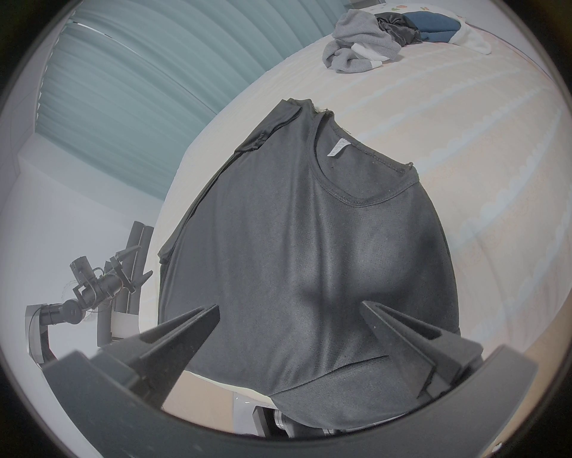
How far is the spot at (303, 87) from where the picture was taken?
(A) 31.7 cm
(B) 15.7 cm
A
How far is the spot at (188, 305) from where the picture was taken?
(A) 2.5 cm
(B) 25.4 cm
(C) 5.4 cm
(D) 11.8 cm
B
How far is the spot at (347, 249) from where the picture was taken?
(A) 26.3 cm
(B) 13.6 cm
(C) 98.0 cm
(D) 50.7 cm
B
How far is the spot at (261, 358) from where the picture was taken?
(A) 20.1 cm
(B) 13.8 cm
B
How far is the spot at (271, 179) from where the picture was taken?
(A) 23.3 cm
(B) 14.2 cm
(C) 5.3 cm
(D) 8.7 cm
A
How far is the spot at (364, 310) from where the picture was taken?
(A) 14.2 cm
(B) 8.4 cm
B
